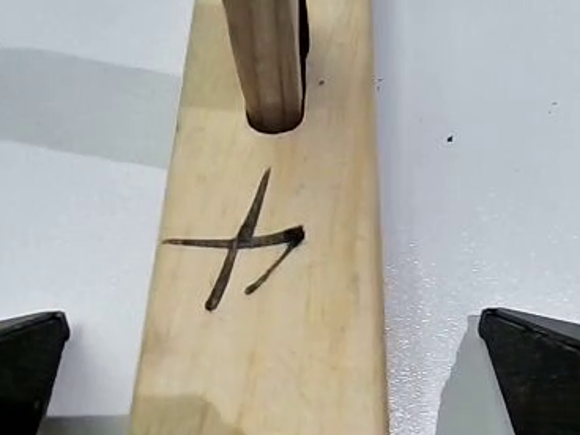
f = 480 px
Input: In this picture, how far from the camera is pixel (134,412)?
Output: Pixel (134,412) sits about 2.8 inches away.
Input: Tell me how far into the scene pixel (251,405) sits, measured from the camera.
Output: About 2.8 inches from the camera.
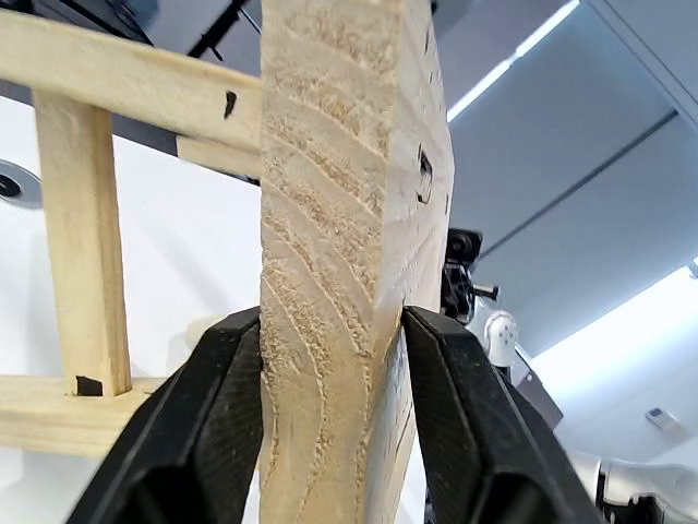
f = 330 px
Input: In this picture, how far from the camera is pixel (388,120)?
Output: Pixel (388,120) sits about 2.7 inches away.
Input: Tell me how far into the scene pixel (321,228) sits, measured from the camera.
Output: About 2.9 inches from the camera.
